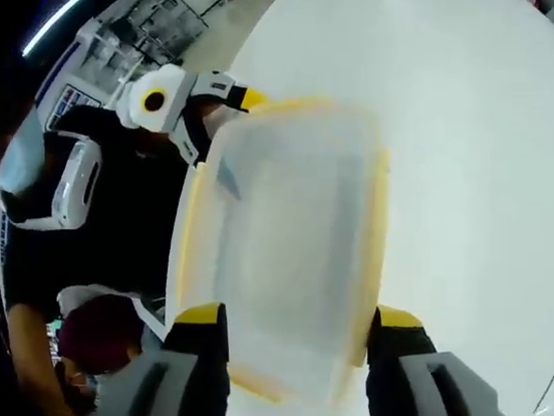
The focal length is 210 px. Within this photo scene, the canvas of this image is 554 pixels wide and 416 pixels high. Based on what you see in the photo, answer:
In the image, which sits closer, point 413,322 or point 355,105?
point 413,322

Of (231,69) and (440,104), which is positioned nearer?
(440,104)

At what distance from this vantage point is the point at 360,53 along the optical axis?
22.8 centimetres

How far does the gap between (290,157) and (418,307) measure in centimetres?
19.6

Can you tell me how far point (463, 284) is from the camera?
119 mm

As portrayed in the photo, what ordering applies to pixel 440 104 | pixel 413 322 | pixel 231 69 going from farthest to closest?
pixel 231 69, pixel 440 104, pixel 413 322

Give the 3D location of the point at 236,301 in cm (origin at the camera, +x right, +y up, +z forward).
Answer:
(-4.7, -10.3, 21.7)

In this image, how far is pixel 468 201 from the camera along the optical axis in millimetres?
133

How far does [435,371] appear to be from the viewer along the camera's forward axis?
0.133ft

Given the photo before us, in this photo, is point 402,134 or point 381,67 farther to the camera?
point 381,67

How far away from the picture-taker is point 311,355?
16.5 cm

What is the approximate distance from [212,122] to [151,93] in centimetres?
14.9

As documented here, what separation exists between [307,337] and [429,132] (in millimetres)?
236

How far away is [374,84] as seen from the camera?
0.206 m

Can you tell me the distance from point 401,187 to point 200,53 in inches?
136.16

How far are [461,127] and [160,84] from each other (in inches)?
12.71

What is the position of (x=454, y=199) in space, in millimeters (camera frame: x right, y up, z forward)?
(156, 10, 140)

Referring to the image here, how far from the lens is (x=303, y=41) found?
28.9 centimetres

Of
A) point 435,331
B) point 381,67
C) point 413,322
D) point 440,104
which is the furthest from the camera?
point 381,67

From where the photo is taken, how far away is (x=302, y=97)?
0.249 metres

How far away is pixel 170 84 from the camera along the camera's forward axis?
18.4 cm

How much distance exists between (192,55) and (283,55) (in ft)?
11.284

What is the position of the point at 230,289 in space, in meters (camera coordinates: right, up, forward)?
(-0.054, -0.092, 0.225)
